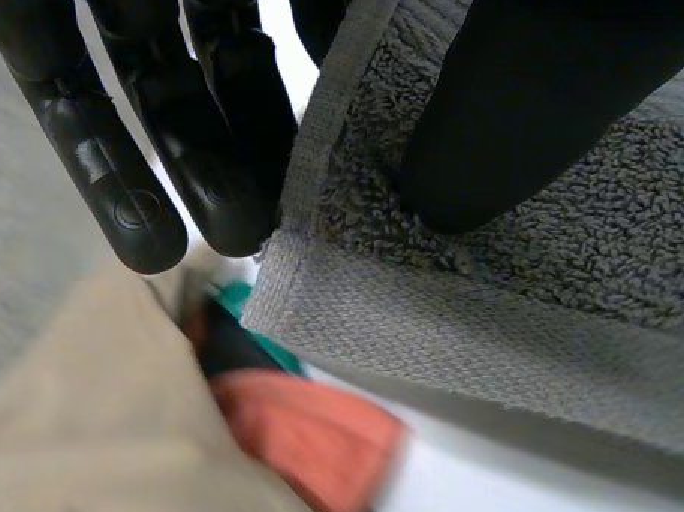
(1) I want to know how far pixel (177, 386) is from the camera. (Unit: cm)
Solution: 25.8cm
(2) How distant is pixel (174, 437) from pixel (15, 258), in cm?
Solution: 49.2cm
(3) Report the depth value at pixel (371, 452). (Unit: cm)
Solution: 24.0cm
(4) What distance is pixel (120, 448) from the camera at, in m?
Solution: 0.222m
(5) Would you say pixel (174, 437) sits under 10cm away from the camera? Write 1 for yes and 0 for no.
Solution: 0
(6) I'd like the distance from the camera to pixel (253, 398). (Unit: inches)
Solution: 11.5in
